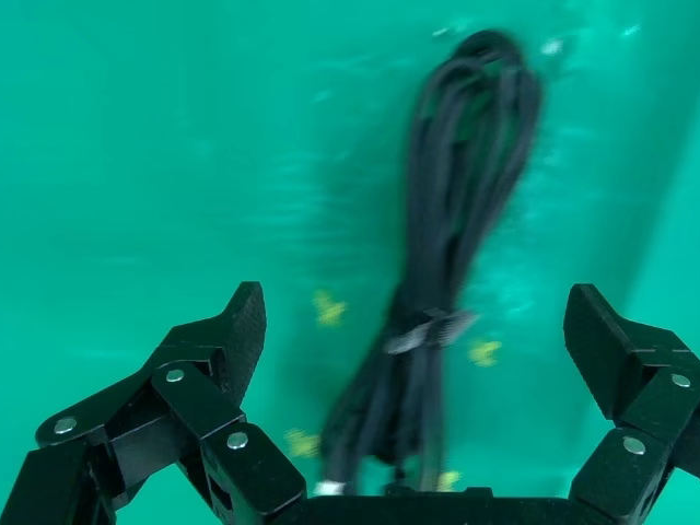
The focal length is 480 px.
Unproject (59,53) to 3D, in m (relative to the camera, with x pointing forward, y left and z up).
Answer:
(0.180, 0.104, 0.075)

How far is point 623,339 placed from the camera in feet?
0.383

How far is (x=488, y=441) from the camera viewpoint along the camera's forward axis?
7.55 inches

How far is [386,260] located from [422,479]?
8.7 cm

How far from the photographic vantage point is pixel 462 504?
2.71 inches

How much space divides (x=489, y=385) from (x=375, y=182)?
9.2 centimetres

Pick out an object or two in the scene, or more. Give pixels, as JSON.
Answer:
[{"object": "data cable", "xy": [451, 252]}]

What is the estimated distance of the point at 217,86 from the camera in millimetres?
175

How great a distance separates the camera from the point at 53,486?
8.0cm

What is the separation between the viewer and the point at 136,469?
104mm

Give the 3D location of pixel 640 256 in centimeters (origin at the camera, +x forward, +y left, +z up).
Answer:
(16.7, -10.8, 0.2)

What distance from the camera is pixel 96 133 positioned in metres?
0.185

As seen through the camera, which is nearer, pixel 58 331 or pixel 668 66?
pixel 668 66

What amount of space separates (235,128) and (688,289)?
17.8 cm

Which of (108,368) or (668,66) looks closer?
(668,66)

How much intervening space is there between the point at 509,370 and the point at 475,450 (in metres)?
0.038

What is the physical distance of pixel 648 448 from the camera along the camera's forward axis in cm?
7.7
